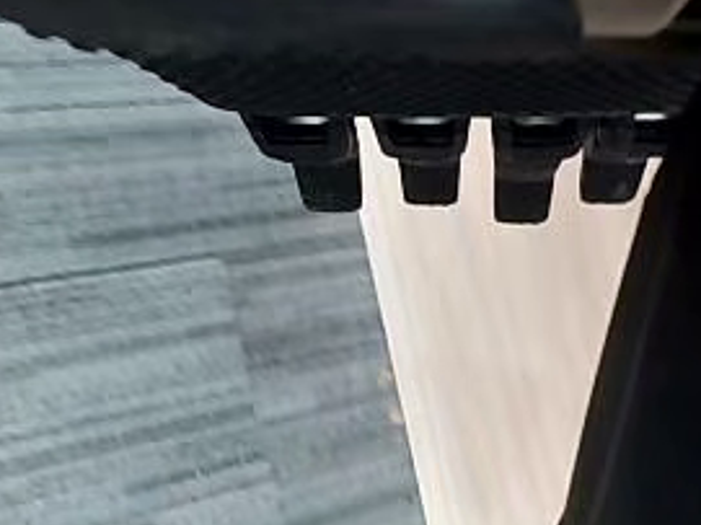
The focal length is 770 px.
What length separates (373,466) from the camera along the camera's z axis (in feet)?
2.088

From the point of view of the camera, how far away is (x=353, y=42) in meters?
0.063

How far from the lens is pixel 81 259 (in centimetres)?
59.7

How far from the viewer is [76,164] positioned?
0.606m

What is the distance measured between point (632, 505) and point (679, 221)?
0.021 meters

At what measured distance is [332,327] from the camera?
645 millimetres

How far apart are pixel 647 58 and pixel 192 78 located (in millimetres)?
44

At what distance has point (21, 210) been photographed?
0.591 metres

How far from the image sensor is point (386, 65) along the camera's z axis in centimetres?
7.5

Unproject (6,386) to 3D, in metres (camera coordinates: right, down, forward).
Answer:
(-0.231, 0.087, 0.570)

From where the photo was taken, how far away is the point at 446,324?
0.614 m

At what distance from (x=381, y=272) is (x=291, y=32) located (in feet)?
1.940

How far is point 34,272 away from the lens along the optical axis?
587 mm

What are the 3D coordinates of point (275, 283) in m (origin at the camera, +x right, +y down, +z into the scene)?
(-0.057, 0.018, 0.637)

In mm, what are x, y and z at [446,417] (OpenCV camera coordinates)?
(77, 125, 611)

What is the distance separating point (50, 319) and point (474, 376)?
312mm
